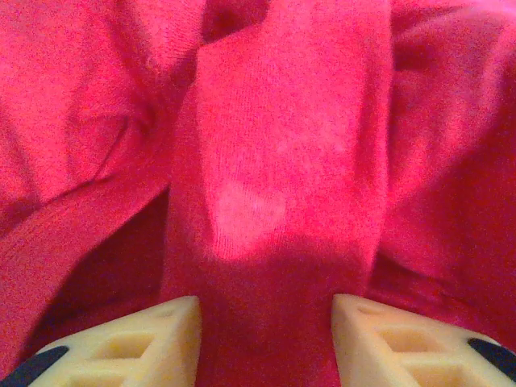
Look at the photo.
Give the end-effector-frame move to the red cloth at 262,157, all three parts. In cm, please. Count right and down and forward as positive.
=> (-0.1, -4.5, 0.8)
